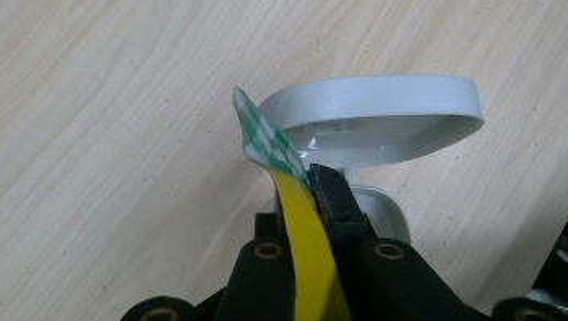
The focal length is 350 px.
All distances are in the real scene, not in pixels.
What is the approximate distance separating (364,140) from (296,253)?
0.098 metres

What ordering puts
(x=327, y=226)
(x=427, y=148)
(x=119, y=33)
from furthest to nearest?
(x=119, y=33), (x=427, y=148), (x=327, y=226)

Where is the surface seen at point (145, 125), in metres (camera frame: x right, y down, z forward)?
(-0.105, -0.026, 0.264)

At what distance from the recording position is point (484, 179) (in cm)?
28.8

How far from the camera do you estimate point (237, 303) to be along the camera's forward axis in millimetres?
57

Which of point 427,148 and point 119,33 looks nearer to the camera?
point 427,148

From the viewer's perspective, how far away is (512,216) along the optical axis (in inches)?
11.29

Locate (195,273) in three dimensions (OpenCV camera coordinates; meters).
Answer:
(-0.064, 0.082, 0.252)

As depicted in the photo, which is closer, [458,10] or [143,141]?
[143,141]

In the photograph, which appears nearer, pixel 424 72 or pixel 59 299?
pixel 59 299

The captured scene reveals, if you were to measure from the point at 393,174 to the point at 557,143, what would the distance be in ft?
0.484

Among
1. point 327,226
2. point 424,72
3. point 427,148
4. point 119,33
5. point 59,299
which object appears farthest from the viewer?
point 424,72

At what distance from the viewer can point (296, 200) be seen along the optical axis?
8.6 centimetres

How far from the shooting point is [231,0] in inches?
11.22

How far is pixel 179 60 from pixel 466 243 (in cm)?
26.8

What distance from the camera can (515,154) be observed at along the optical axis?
29.4 centimetres

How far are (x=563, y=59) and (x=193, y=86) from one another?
0.316m

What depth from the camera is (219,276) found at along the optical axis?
254mm

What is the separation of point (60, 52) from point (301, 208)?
267 mm

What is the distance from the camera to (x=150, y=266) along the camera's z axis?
249 mm

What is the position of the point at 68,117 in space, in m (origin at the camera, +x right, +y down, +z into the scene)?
(-0.160, -0.032, 0.258)

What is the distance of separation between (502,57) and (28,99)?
38.0cm

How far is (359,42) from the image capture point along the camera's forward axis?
292 mm
